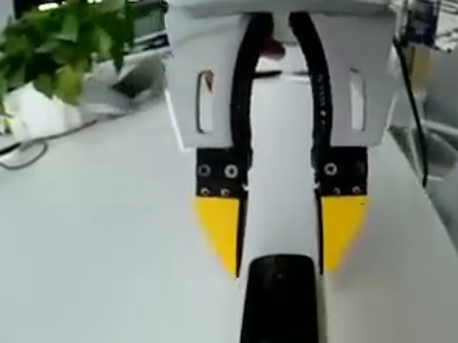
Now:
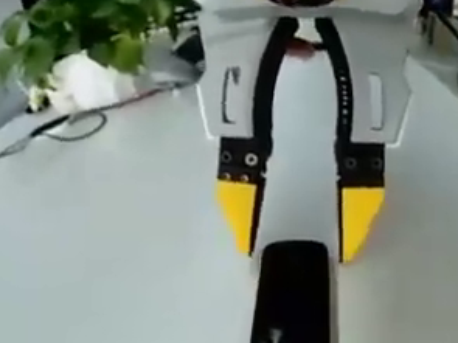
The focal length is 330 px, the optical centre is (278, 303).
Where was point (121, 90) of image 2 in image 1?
[68, 119]
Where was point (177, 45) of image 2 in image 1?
[120, 78]
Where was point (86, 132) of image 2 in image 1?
[26, 162]
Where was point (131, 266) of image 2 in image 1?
[13, 287]
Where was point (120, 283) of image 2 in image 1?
[2, 301]
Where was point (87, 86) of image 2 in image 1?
[39, 114]
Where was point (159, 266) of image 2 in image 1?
[29, 288]
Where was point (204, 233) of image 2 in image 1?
[67, 261]
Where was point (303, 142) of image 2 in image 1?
[184, 171]
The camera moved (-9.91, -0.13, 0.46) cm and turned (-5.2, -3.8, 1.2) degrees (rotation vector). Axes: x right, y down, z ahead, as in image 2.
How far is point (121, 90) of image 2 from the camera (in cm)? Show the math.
Match in image 1: (68, 119)
Lens distortion: too large to triangulate
Depth ~ 43.4 cm
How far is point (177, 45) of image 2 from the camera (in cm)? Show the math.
Match in image 1: (120, 78)
Lens distortion: too large to triangulate
Depth ~ 45.4 cm
